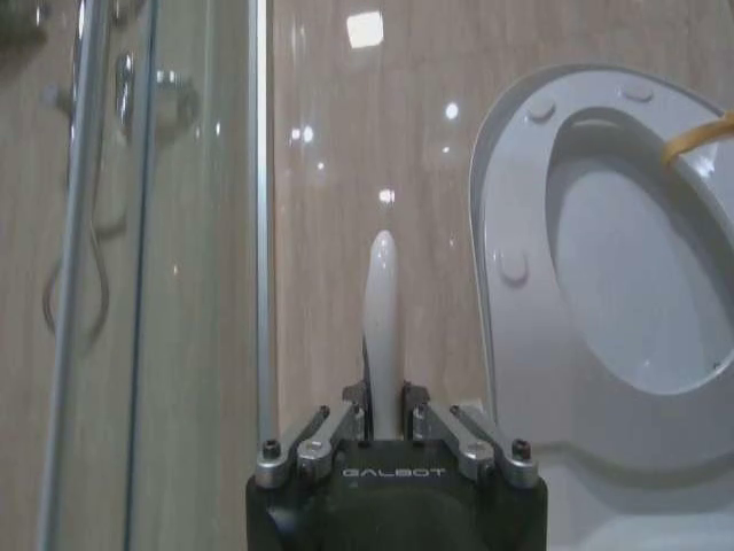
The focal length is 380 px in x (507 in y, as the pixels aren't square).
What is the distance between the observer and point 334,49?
99.8cm

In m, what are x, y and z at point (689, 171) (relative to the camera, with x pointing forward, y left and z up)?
(0.452, -0.397, 0.102)

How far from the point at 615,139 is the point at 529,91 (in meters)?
0.130

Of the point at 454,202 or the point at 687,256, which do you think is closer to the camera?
the point at 687,256

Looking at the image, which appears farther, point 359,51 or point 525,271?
point 359,51

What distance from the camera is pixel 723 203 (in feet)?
1.398

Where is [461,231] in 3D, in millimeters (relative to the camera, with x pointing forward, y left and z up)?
(824, -206, 85)

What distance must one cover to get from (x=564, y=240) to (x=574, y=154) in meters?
0.098

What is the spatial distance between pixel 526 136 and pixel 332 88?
0.596 metres

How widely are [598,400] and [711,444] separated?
0.394 ft

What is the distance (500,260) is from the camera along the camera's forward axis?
45.9 centimetres

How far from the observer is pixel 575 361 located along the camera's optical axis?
1.360 feet

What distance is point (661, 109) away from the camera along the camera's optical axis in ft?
1.596

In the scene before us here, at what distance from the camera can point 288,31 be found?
1.009 m

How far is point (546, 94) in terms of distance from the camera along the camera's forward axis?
0.535m

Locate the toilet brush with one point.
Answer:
(383, 333)

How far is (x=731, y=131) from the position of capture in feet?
1.486

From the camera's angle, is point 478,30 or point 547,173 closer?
point 547,173
